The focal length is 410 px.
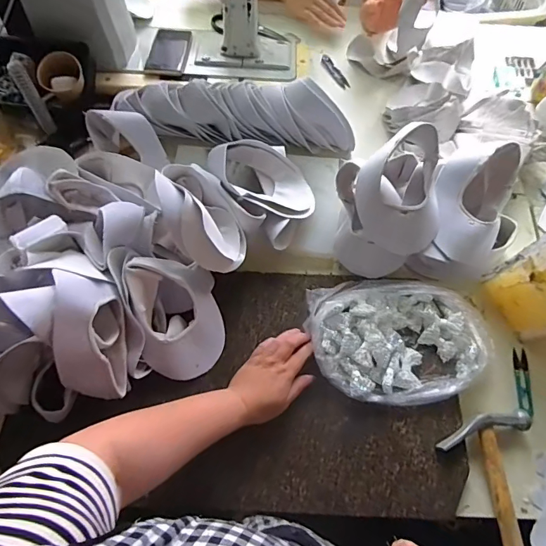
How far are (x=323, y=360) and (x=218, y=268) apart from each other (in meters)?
0.199

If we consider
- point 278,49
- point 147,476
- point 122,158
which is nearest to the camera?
point 147,476

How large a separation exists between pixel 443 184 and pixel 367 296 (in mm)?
202

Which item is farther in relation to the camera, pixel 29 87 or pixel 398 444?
pixel 29 87

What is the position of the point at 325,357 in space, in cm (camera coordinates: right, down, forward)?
(7.5, 12.0, 58.5)

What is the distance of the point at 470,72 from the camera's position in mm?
879

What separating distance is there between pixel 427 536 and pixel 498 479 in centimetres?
54.0

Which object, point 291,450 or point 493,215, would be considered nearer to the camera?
point 291,450

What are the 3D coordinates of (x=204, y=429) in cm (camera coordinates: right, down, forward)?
(-8.0, 18.3, 48.2)

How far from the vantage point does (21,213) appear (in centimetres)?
62.7

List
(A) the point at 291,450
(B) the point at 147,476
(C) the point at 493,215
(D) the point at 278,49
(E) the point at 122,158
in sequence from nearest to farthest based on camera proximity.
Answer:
(B) the point at 147,476
(A) the point at 291,450
(C) the point at 493,215
(E) the point at 122,158
(D) the point at 278,49

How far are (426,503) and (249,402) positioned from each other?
0.271 m

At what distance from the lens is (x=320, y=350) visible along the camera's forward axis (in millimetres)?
585

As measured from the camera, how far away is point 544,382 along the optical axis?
0.621 m

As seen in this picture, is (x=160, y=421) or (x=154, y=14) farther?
(x=154, y=14)

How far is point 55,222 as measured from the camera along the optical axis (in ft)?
1.732

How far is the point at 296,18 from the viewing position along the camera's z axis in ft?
3.158

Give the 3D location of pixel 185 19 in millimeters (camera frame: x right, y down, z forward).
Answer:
(-200, -580, 942)

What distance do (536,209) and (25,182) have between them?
86.8cm

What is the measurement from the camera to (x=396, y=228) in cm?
61.6

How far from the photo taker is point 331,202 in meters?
0.768

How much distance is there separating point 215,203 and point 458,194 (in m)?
0.368

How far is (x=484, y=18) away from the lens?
3.274 ft
